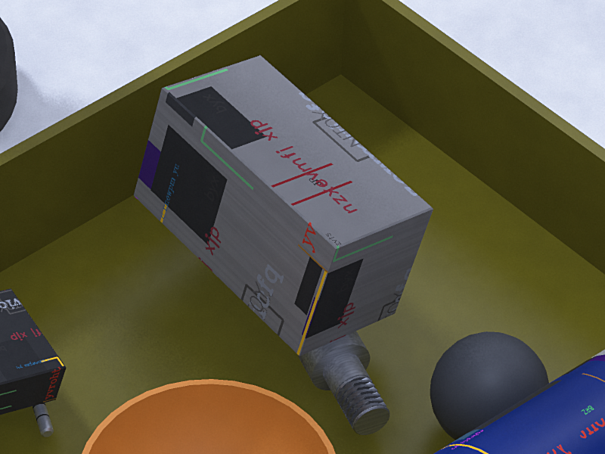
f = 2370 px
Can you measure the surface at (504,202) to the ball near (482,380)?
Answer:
Roughly 180mm
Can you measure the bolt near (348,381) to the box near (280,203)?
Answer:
Roughly 96mm
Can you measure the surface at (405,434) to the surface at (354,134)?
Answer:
Roughly 212mm
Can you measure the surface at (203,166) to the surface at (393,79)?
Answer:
Roughly 185mm
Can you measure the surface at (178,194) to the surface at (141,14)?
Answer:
Roughly 230mm
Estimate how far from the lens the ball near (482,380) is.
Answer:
Roughly 1099mm
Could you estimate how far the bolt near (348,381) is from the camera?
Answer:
Roughly 1133mm
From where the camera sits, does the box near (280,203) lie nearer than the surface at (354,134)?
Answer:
Yes
